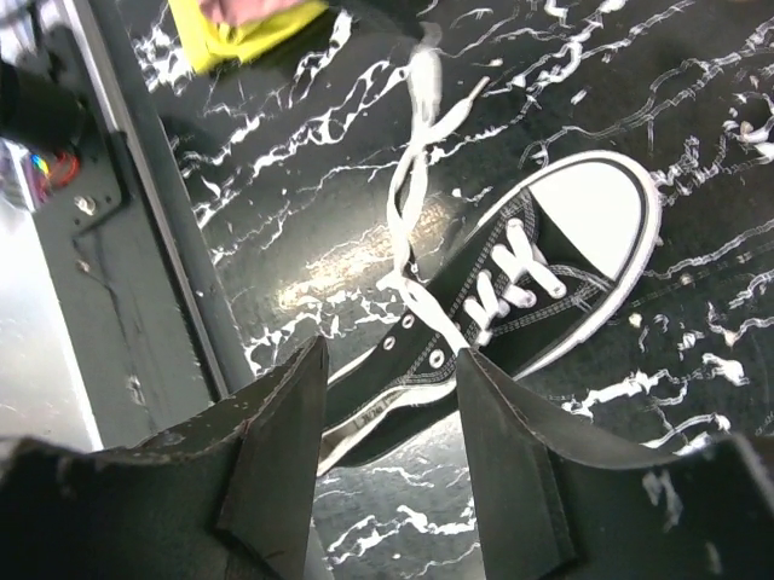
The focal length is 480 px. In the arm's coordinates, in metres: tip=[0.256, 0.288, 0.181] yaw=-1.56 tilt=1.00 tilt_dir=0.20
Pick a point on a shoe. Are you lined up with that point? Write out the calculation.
Shoe: pixel (567, 279)
Going straight down, the gripper lands at: (448, 350)
Offset right in the picture ≈ 0.062 m
Offset up in the picture ≈ 0.037 m
Picture right, in the arm's axes = (cos(yaw), sin(yaw)) = (cos(-1.56), sin(-1.56)) = (0.011, -1.000)
Picture up, in the arm's axes = (-sin(yaw), cos(yaw)) = (1.000, 0.011)
Move = offset right × picture right + offset up × picture up = 0.062 × (0.011, -1.000) + 0.037 × (1.000, 0.011) = (0.038, -0.062) m
Target = tip + move = (0.256, 0.288) + (0.038, -0.062) = (0.294, 0.226) m
Distance to move = √(0.038² + (-0.062)²) = 0.073 m
Lined up (within 0.02 m)? 0.073 ≥ 0.02, so no
